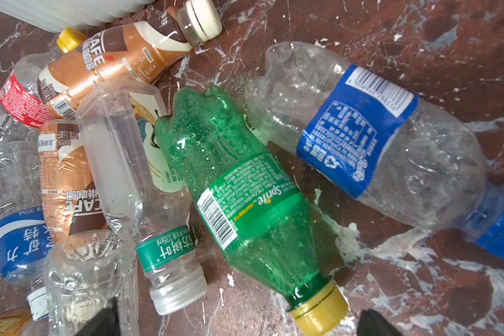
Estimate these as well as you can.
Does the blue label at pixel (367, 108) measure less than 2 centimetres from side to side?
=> No.
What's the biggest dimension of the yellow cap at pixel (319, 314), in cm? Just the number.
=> 2.8
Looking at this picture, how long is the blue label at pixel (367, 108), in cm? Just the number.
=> 5.9
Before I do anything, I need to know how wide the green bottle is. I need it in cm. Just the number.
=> 5.5
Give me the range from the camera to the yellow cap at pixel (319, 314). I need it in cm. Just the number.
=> 14.9
